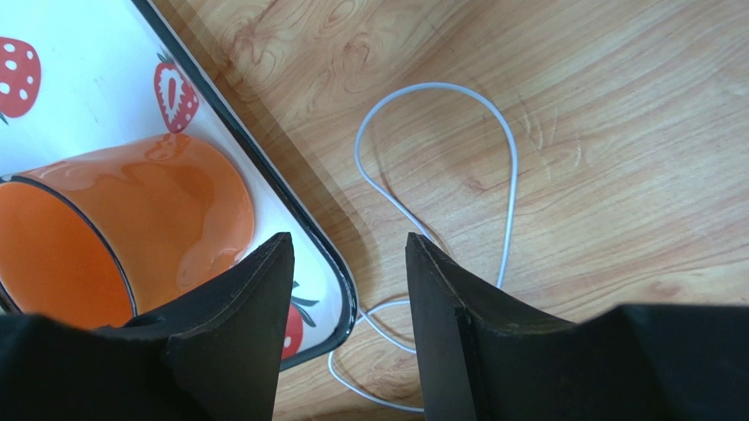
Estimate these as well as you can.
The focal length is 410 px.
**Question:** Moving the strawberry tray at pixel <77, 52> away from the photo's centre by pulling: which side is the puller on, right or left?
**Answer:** left

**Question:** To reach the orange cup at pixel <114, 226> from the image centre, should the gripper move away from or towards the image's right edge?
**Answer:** away from

